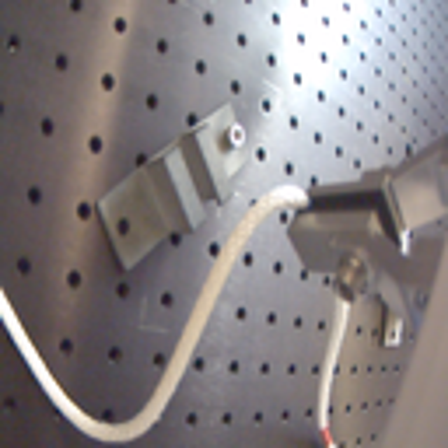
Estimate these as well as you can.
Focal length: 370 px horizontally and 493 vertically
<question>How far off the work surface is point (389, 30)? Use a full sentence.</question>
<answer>Relative to the work surface, the height of point (389, 30) is 0.000 m.</answer>
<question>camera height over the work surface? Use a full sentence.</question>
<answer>The camera is 0.171 m above the work surface.</answer>
